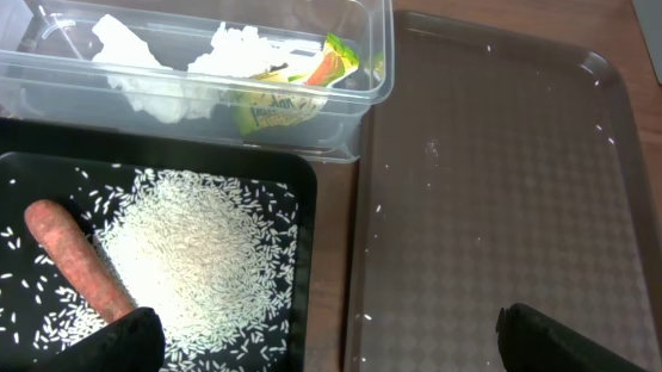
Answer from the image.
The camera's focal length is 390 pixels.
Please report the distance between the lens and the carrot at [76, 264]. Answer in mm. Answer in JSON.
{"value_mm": 269}
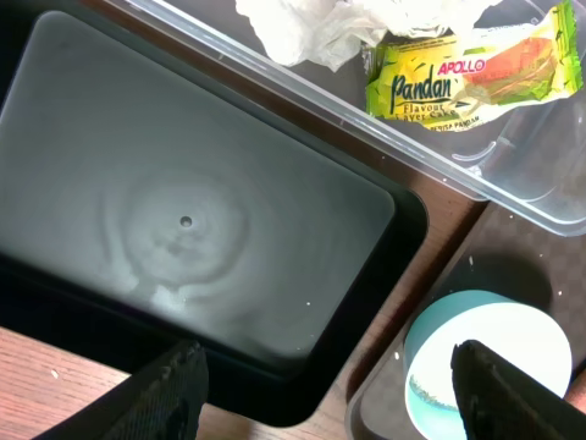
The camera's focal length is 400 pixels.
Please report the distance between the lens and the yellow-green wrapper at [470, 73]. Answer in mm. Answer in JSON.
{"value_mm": 240}
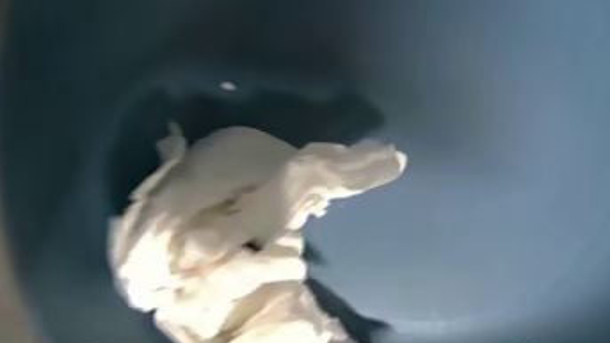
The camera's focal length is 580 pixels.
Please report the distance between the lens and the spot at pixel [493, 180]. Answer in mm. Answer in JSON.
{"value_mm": 165}
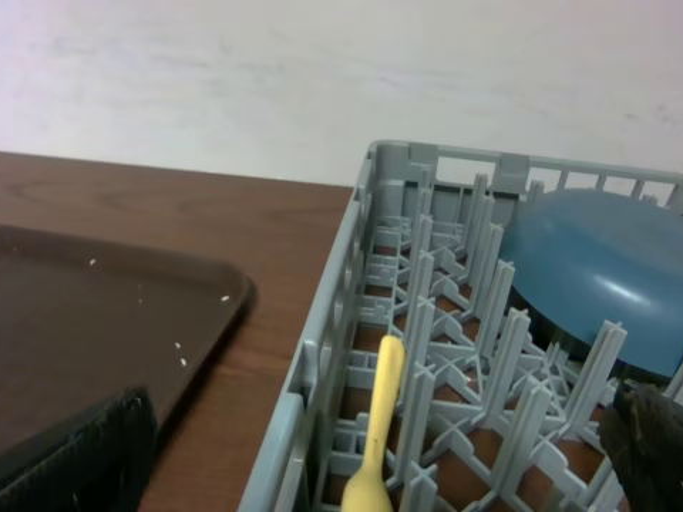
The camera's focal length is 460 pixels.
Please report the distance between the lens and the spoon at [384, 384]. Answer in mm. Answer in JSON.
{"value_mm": 283}
